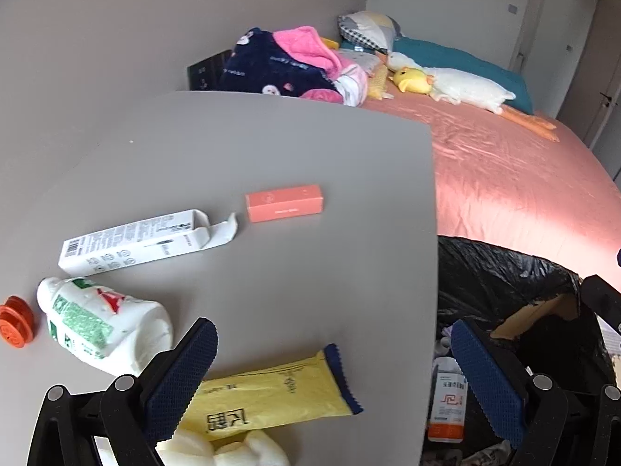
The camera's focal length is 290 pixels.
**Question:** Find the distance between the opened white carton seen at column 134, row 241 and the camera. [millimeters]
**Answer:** 188 millimeters

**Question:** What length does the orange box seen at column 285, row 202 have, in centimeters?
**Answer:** 7 centimeters

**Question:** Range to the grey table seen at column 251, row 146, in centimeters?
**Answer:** 33 centimeters

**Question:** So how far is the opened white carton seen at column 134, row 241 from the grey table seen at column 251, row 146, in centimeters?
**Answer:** 19 centimeters

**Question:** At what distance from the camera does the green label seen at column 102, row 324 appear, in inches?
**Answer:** 5 inches

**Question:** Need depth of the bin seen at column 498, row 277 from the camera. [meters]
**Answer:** 0.39 meters

